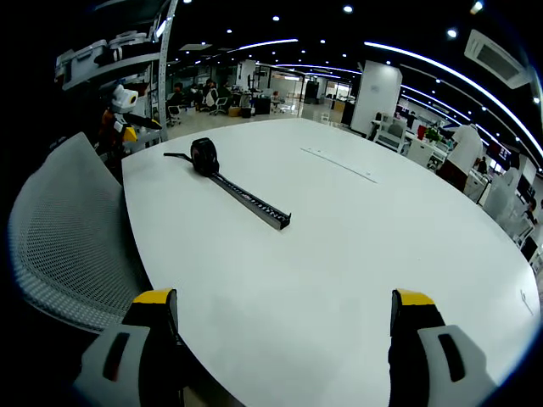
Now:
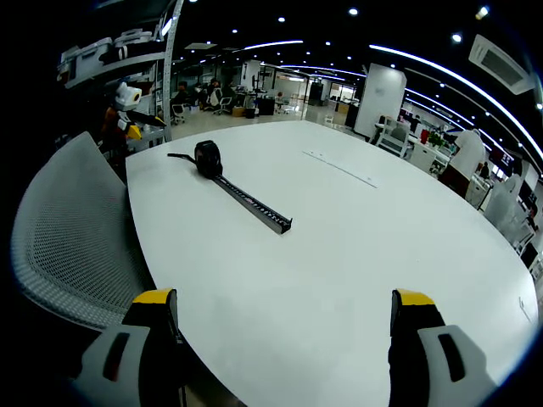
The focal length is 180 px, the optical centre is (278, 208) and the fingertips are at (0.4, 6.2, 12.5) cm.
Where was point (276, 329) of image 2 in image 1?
[277, 329]
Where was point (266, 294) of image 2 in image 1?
[267, 293]
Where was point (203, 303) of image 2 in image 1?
[202, 304]
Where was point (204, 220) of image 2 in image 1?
[202, 217]
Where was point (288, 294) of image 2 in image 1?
[288, 292]
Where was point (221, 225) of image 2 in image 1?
[219, 223]
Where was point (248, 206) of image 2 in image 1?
[245, 203]
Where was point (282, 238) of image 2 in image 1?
[281, 235]
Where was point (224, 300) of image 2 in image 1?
[224, 300]
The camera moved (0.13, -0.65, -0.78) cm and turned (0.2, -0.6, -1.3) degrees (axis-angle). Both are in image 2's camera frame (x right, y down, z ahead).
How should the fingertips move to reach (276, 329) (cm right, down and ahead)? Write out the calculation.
Match in image 1: (277, 329)
Lens distortion: too large to triangulate
Depth by eye ≈ 18.7 cm
Right of the camera ≈ -0.3 cm
Down from the camera ≈ 15.0 cm
Offset = (right, down, depth) - fingertips = (-0.3, 15.0, 18.7) - (0.4, 6.2, 12.5) = (-0.7, 8.8, 6.2) cm
Between the fingers? no
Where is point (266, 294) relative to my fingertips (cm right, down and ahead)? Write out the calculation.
Match in image 1: (267, 293)
Lens distortion: small
Without the rotation = (267, 293) rotated by (-0.2, 0.6, 1.3) degrees = (267, 293)
Parallax in x = 267 - 266 = 1 px, too small to triangulate
Depth by eye ≈ 22.5 cm
Right of the camera ≈ -1.6 cm
Down from the camera ≈ 11.7 cm
Offset = (right, down, depth) - fingertips = (-1.6, 11.7, 22.5) - (0.4, 6.2, 12.5) = (-2.0, 5.5, 10.0) cm
Between the fingers? no
